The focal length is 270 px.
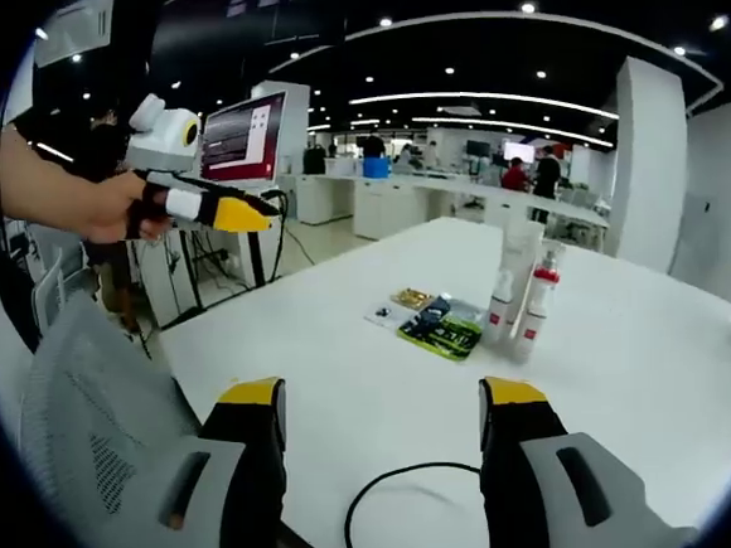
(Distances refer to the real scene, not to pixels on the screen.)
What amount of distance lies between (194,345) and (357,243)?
112.42 inches

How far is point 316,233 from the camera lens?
3.566 meters

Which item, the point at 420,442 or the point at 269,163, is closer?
the point at 420,442

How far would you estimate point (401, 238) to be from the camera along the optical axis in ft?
2.881

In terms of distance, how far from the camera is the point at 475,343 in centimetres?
37.7

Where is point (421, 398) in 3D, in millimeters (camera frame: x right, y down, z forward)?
(66, 152, 294)

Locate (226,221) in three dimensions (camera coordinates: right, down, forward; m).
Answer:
(-0.131, -0.048, 0.223)

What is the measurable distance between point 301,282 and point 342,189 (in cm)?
366.2

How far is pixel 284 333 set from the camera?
16.25 inches

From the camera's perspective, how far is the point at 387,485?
0.623ft

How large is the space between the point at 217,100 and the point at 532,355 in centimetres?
597.6

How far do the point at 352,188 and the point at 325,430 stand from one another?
13.477ft

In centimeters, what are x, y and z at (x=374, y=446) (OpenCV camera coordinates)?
(0.7, 17.8, 23.3)

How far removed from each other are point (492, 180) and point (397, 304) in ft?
14.597

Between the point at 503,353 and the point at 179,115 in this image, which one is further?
the point at 503,353

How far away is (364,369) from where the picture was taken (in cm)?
34.3

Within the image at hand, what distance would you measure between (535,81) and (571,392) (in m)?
4.740

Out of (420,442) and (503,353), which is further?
(503,353)

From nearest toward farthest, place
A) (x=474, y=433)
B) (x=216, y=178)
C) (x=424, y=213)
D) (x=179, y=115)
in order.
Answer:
(x=179, y=115), (x=474, y=433), (x=216, y=178), (x=424, y=213)

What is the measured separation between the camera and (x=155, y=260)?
4.389 ft

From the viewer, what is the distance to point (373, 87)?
454.3 cm

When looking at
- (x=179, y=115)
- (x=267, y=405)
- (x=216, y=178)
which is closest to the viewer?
(x=267, y=405)

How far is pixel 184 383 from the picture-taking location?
28.3 cm
